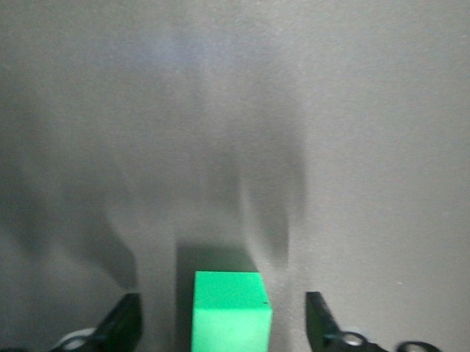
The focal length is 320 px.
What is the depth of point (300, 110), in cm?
15.5
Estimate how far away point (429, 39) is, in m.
0.154
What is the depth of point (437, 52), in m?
0.156
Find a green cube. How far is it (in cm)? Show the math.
Location: (231, 305)
Edge pixels: (193, 322), (270, 325)
Size in the image = sqrt((270 - 193)**2 + (325 - 322)**2) = 77 px
Actual size ~ 3.4 cm
Depth = focal length * actual size / size in the image = 320 * 3.4 / 77 = 14.1 cm
